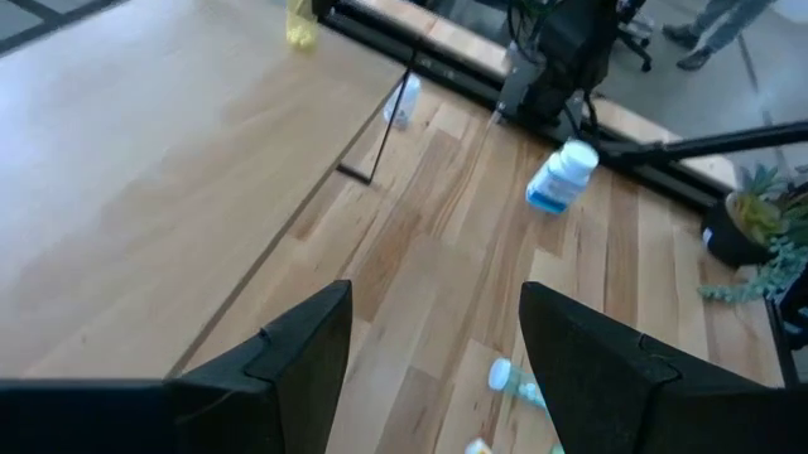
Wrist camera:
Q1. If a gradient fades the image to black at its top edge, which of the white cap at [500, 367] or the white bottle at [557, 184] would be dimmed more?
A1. the white bottle

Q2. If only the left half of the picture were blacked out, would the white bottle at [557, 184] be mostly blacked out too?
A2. no

